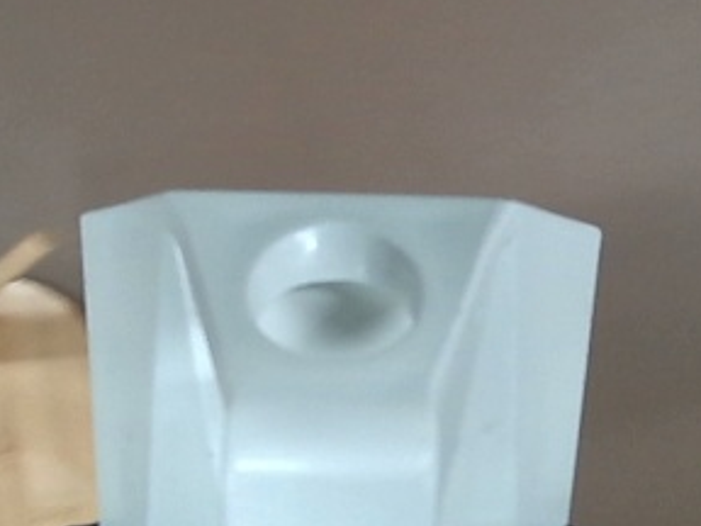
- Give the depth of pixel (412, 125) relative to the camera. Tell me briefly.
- It's roughly 52.7cm from the lens.
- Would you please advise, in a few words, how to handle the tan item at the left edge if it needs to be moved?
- Grip it gently and lift slowly.
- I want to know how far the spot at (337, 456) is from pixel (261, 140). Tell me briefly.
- Around 42.6cm, point to point.
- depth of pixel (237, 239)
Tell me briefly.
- The depth is 12.0cm.
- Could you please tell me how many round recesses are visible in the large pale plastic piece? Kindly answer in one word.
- One
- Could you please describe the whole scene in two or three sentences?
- A large, pale, smooth plastic-looking piece with a round hollow and angled sides fills the lower middle of the view. Behind it is a plain brownish surface, and part of a light tan, wood-like item shows at the left edge. The picture is slightly blurry.
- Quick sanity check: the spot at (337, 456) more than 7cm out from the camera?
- Yes
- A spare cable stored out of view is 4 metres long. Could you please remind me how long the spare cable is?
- 4 metres long
